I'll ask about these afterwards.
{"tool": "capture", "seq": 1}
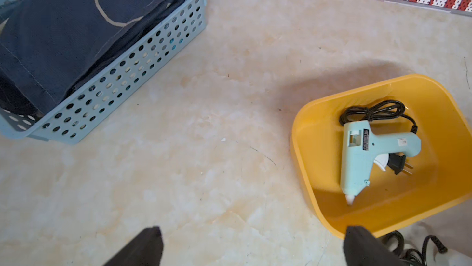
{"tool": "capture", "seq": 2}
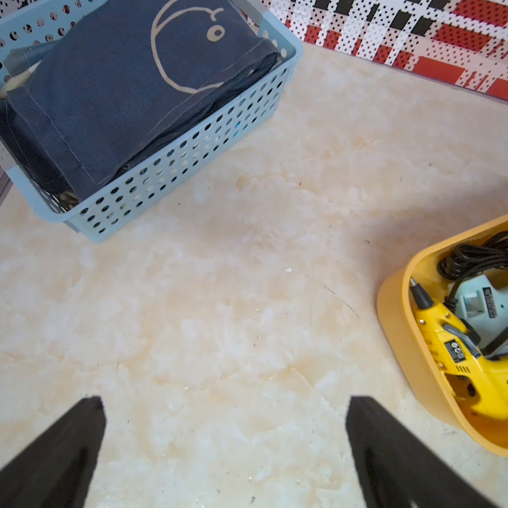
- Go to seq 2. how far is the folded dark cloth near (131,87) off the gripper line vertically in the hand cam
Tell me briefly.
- You need 9.5 centimeters up.
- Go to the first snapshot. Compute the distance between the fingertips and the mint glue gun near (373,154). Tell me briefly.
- About 27.1 centimeters from the mint glue gun near (373,154).
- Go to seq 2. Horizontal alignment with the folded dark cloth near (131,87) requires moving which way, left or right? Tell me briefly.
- I'd say left.
